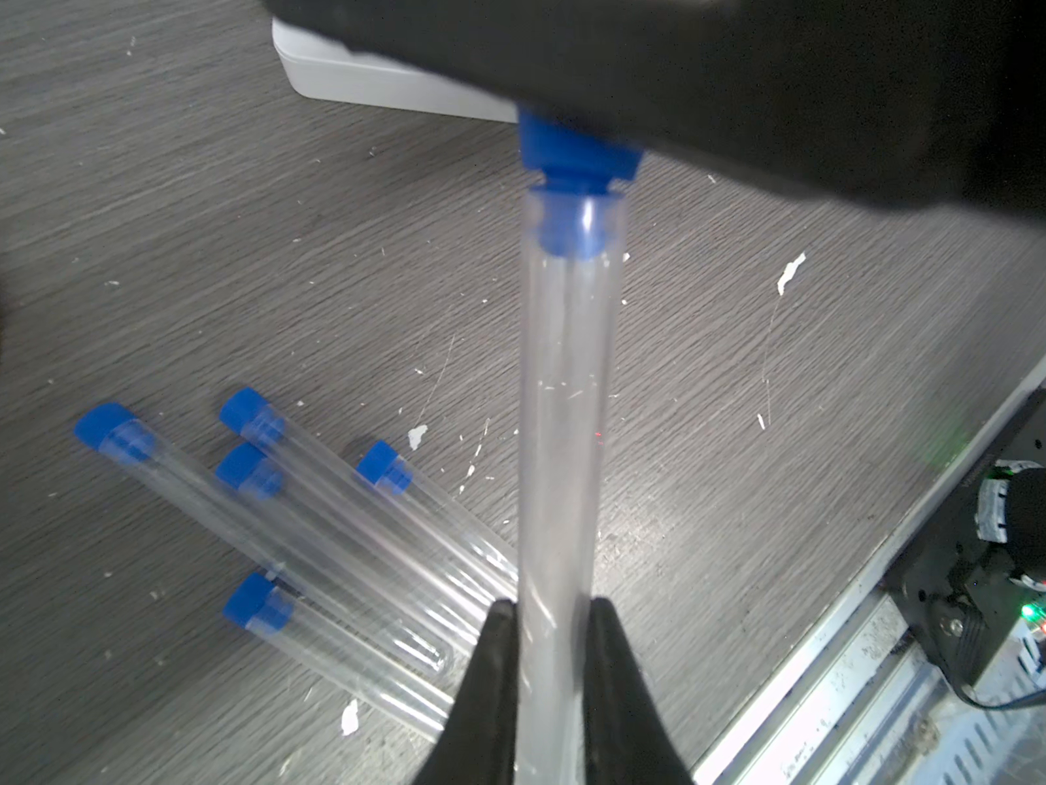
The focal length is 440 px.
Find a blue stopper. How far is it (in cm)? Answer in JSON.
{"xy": [254, 606], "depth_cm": 16.8}
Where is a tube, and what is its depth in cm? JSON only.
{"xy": [333, 527], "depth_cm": 18.1}
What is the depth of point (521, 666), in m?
0.086
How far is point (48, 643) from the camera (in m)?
0.152
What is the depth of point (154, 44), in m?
0.190
